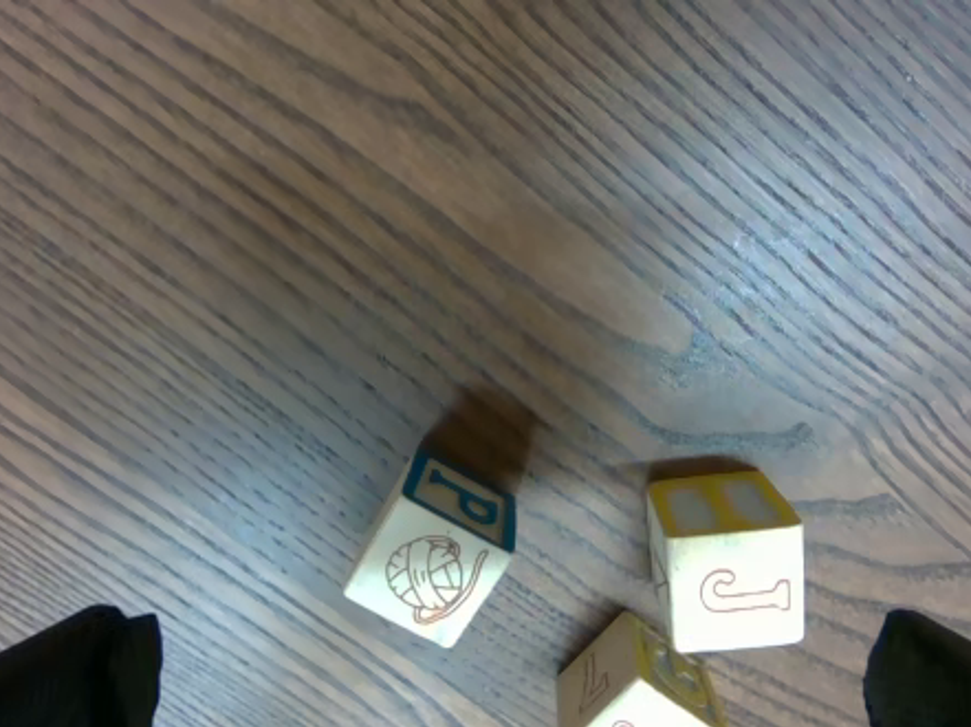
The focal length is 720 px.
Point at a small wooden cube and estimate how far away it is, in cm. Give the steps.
Location: (725, 525)
Endpoints: (721, 474), (735, 649)
Apparent span = sqrt((735 - 721)**2 + (649 - 474)**2) = 176 px
Physical span ~ 4.2 cm
Distance from the camera = focal length * physical span / apparent span = 720 * 4.2 / 176 = 17.2 cm
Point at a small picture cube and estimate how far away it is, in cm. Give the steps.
Location: (441, 547)
Endpoints: (401, 623), (474, 476)
Apparent span = sqrt((474 - 401)**2 + (623 - 476)**2) = 164 px
Physical span ~ 4.0 cm
Distance from the camera = focal length * physical span / apparent span = 720 * 4.0 / 164 = 17.6 cm
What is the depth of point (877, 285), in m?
0.168
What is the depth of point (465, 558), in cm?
16.2
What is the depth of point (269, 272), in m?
0.176
